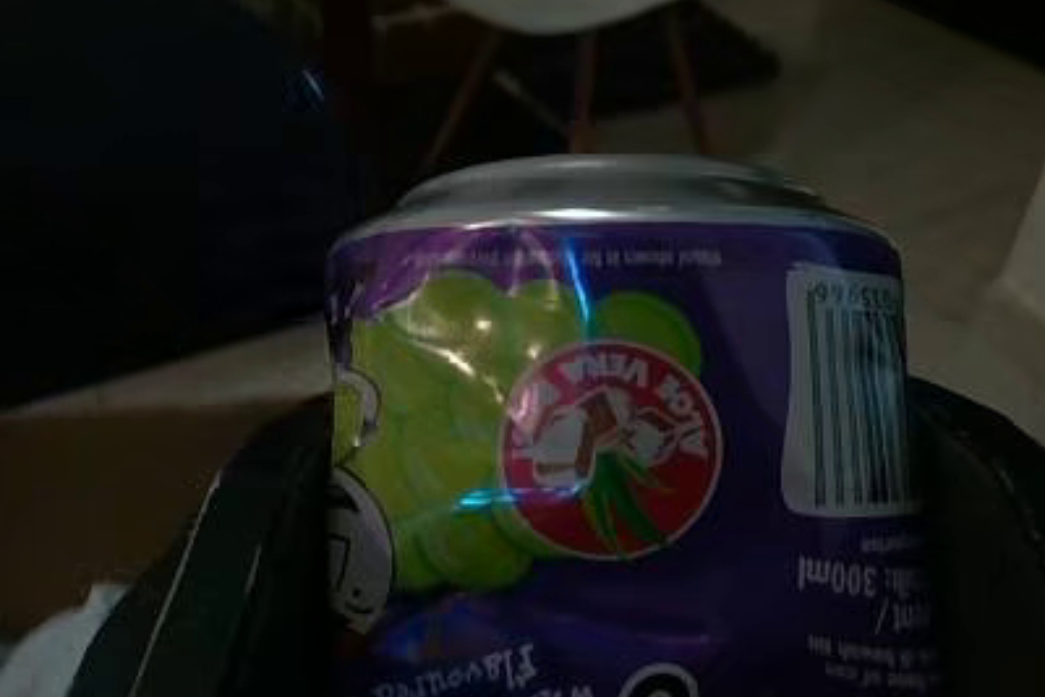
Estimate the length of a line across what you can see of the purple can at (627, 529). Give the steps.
Actual span ≈ 4.8 cm
Opposite edges: (333, 532), (921, 528)
Apparent span = sqrt((921 - 333)^2 + (532 - 528)^2) = 588 px
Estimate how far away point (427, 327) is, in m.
0.09
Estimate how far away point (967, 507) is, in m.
0.09
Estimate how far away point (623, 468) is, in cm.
8.1
